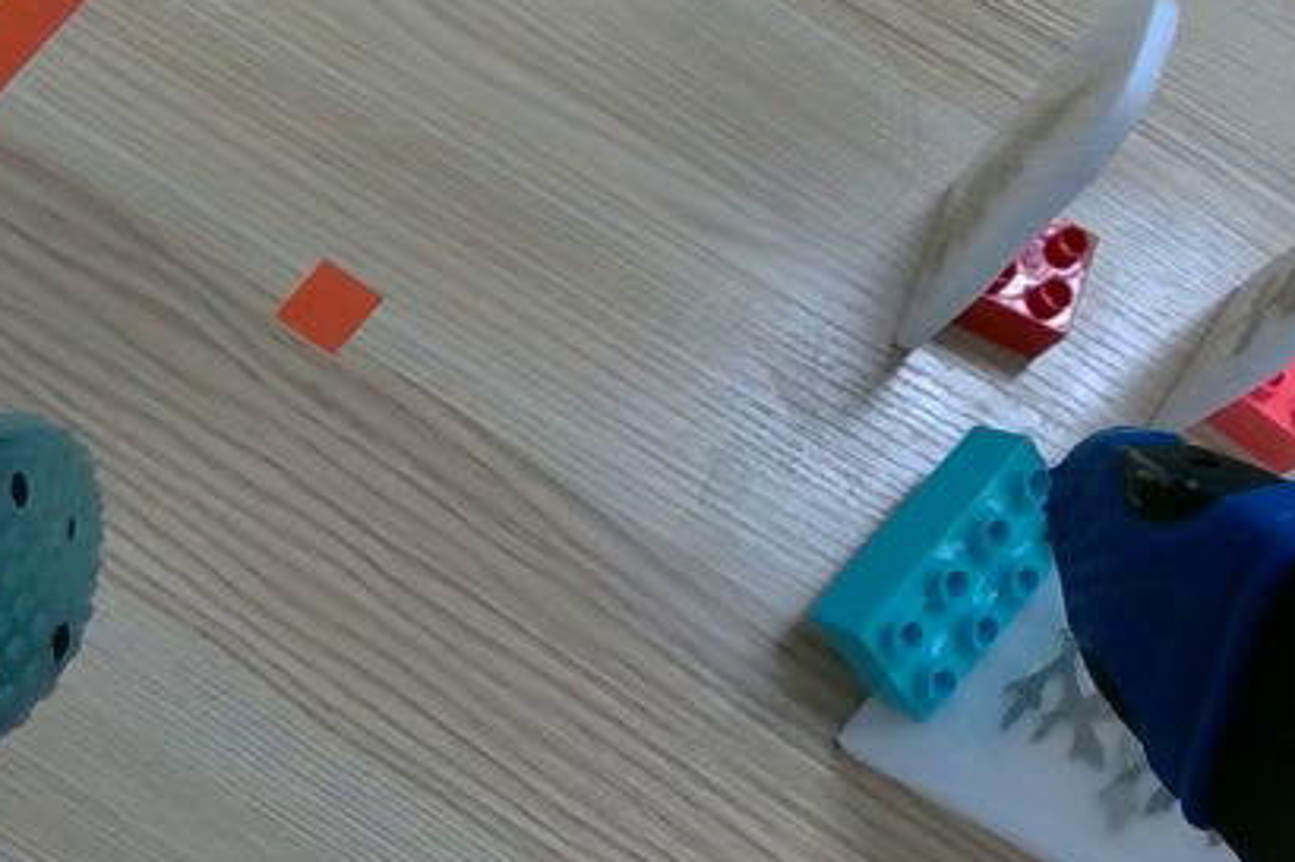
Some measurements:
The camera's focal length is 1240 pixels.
<question>wondering how long the teal brick is
Tell me briefly.</question>
<answer>Roughly 6.8 centimeters at its longest.</answer>
<question>I want to know how far the teal brick near x=936, y=582 is from the flat-lying card near x=1018, y=781. Answer in a sentence.</question>
<answer>It comes to 4.7 centimeters.</answer>
<question>Please report the distance between the lens and the flat-lying card. Tell me briefly.</question>
<answer>26.3 centimeters.</answer>
<question>The teal brick less wide than 2 centimeters? Yes or no?</question>
<answer>no</answer>
